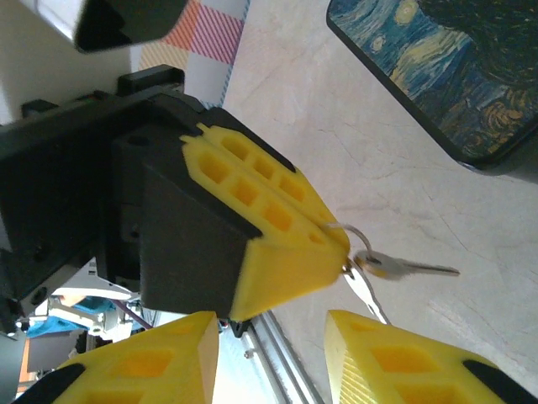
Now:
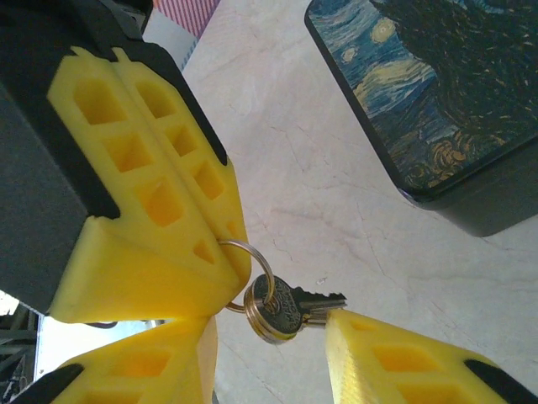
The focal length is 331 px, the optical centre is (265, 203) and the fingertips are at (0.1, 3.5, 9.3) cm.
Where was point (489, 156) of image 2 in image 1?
out of view
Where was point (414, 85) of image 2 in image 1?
[451, 55]
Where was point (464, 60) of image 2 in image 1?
[499, 16]
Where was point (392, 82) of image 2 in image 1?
[427, 58]
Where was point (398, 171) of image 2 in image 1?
[453, 144]
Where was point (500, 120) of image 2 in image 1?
out of view
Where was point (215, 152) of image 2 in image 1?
[285, 166]
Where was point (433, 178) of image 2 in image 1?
[492, 143]
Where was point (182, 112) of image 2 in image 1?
[252, 147]
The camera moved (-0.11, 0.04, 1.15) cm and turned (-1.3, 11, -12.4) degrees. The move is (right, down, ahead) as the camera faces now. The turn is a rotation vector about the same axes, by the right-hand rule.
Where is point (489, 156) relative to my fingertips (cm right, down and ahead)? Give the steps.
Same point in image 1: out of view, so can't triangulate
Depth by eye ≈ 12.2 cm
Right of the camera ≈ 8.4 cm
Down from the camera ≈ -1.8 cm
From the fingertips = (right, down, depth) − fingertips = (8.4, -1.8, 12.2) − (0.1, 3.5, 9.3) = (8.3, -5.3, 2.9) cm
Between the fingers? no
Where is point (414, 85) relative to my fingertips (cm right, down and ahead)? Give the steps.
Same point in image 1: (451, 55)
Lens distortion: small
Corrected for the turn = (451, 55) rotated by (1.3, -11, 12.4) degrees = (401, 93)
Disparity in x = 401 − 414 = -13 px
Pixels from centre = 401 − 265 = 136 px
Depth = (focal length × move right − pixels from centre × move ahead) / disparity = (331 × (-0.11) − 136 × 1.15) / (-13) = (-36.41 − 156.4) / (-13) = -192.81 / (-13) = 14.8 cm
Right of the camera = (x − centre x) × depth / focal length = (414 − 265) × 14.8 / 331 = 6.7 cm
Down from the camera = (y − centre y) × depth / focal length = (85 − 203) × 14.8 / 331 = -5.3 cm
From the fingertips = (right, down, depth) − fingertips = (6.7, -5.3, 14.8) − (0.1, 3.5, 9.3) = (6.6, -8.8, 5.5) cm
Between the fingers? no
